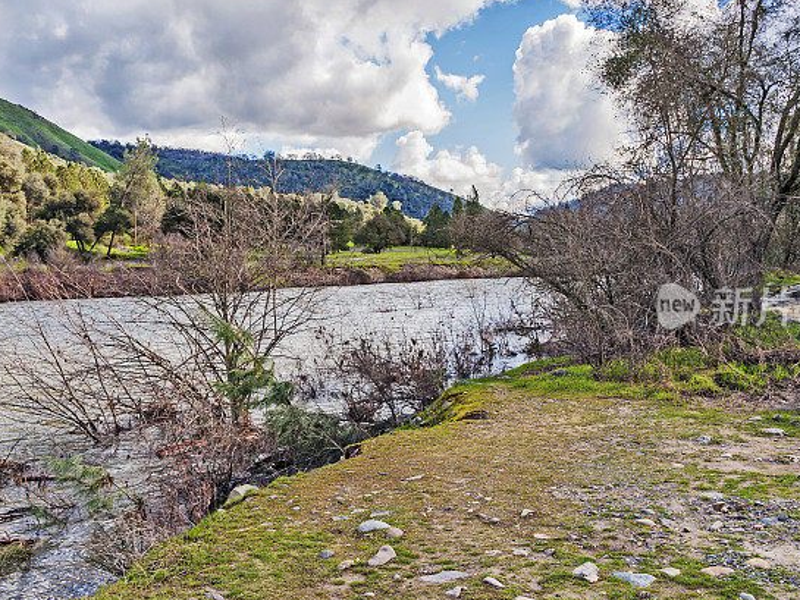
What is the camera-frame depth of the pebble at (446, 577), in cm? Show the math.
Edges: (420, 578), (467, 575)
Physical span parallel to the image plane ≈ 33.2 cm
Span in pixels = √((467 - 420)² + (578 - 575)²) = 47 px
Focal length ≈ 580 px
Distance = focal length · physical span / span in pixels = 580 · 33.2 / 47 = 409.7 cm
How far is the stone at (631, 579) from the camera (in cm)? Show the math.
Edges: (613, 575), (655, 580)
Physical span parallel to the image plane ≈ 28.3 cm
Span in pixels = √((655 - 613)² + (580 - 575)²) = 42 px
Distance = focal length · physical span / span in pixels = 580 · 28.3 / 42 = 390.8 cm
